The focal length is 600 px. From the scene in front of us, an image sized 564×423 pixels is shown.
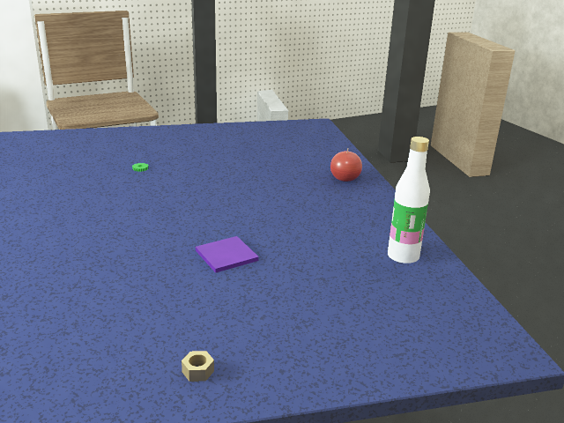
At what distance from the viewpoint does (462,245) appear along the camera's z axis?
8.805 ft

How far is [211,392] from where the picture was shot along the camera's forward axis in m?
0.807

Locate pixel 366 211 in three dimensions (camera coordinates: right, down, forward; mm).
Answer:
(181, 1, 1302)

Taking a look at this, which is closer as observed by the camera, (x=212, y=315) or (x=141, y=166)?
(x=212, y=315)

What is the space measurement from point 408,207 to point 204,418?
51.8 cm

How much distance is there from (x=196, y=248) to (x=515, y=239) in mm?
2031

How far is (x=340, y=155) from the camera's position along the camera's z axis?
141.5 centimetres

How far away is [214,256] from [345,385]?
377mm

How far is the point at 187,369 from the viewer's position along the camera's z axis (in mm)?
820

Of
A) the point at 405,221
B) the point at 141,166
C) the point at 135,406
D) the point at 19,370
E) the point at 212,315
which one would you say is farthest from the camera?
the point at 141,166

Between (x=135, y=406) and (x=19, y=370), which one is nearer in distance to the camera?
(x=135, y=406)

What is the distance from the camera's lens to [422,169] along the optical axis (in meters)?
1.052

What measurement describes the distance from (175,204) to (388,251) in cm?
47.0

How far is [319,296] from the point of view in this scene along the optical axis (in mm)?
1014

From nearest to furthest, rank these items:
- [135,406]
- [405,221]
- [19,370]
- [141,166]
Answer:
[135,406] → [19,370] → [405,221] → [141,166]

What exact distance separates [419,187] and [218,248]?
382 mm

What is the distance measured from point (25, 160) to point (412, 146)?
97.0 cm

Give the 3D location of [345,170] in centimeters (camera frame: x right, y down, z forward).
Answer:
(14.6, -9.5, 140.3)

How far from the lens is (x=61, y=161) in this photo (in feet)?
4.904

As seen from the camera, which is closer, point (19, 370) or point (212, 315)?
point (19, 370)

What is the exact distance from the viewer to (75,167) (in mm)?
1464

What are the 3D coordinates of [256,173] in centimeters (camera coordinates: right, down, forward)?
(-6.1, -9.3, 147.1)

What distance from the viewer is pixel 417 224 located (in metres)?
1.084
